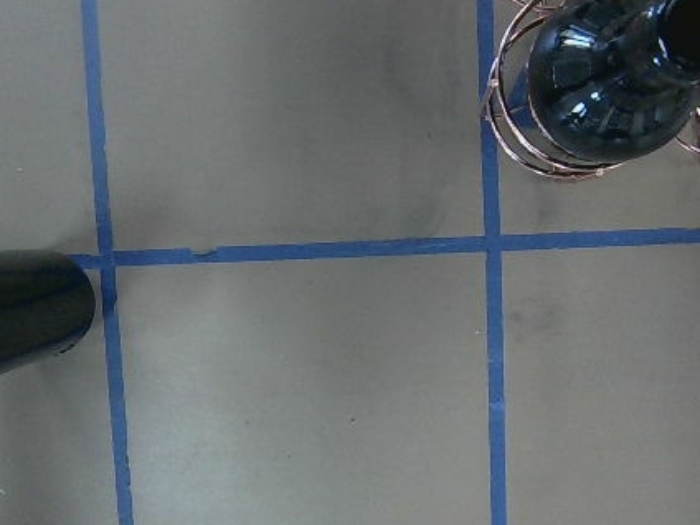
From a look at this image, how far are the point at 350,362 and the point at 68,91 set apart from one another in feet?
0.801

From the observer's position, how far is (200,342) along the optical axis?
49.9cm

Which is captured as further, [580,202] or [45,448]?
[45,448]

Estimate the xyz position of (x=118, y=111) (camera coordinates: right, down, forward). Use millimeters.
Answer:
(-144, -94, 495)

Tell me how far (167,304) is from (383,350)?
5.56 inches

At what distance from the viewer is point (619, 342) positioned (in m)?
0.466

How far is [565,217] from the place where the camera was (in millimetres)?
465

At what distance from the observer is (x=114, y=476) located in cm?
51.1

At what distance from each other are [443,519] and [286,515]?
10.3cm

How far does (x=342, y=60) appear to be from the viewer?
1.562ft

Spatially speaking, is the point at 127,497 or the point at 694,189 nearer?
the point at 694,189

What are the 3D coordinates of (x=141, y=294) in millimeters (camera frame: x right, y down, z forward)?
(-133, 21, 501)

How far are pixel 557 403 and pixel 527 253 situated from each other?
9.8cm

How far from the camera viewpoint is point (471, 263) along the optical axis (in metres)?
0.474

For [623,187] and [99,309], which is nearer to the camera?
[623,187]

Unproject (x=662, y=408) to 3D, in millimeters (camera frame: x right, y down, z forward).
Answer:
(198, 93, 465)

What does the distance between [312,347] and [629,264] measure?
206 millimetres

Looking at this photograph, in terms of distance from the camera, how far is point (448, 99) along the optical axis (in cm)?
47.0

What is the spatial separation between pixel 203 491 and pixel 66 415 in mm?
102

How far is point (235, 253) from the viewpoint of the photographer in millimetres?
492

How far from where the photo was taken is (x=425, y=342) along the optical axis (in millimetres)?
481
